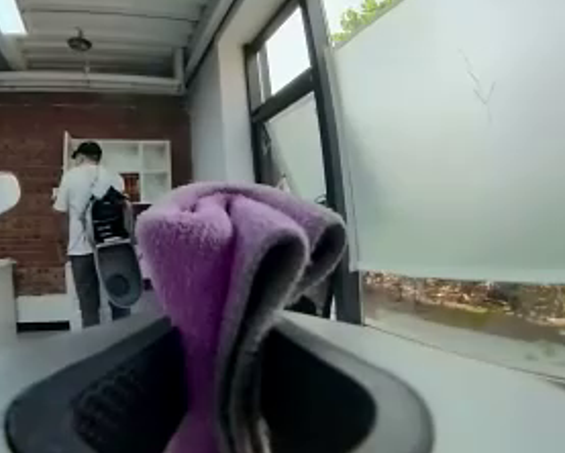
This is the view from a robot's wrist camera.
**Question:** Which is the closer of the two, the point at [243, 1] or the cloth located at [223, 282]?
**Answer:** the cloth located at [223, 282]

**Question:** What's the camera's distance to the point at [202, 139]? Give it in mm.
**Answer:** around 2818 millimeters

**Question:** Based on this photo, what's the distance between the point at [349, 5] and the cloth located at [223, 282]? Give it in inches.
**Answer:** around 73.1 inches

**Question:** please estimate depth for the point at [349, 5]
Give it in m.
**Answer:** around 1.438 meters

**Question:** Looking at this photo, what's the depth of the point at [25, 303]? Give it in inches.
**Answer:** around 90.8 inches

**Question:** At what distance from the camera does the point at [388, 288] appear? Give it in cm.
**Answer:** around 161.9 centimeters

